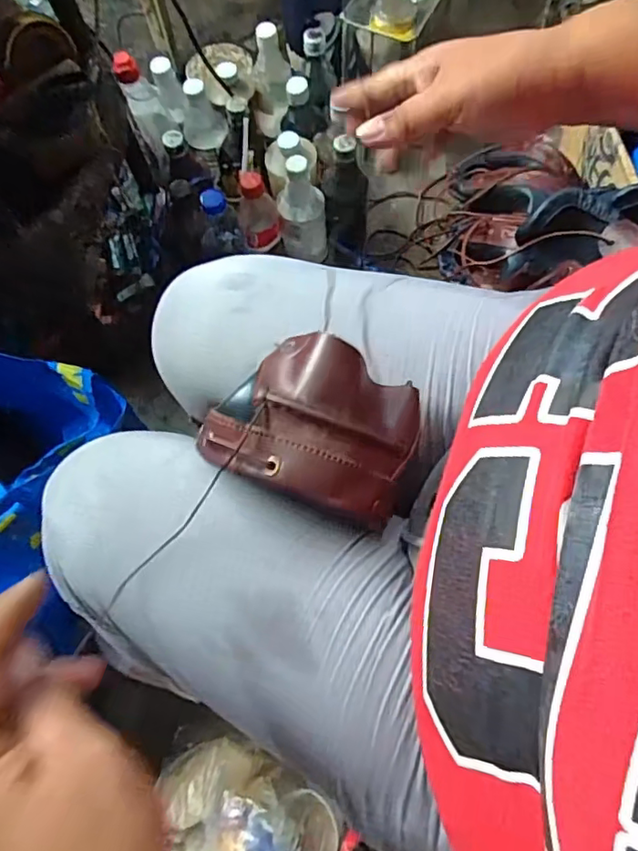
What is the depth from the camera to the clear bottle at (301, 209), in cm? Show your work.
Opposite edges: (297, 153), (303, 260)
Physical span parallel to the image plane ≈ 14.9 cm
Apparent span = √((303 − 297)² + (260 − 153)²) = 107 px
Focal length ≈ 560 px
Depth = focal length × physical span / apparent span = 560 × 14.9 / 107 = 78.0 cm
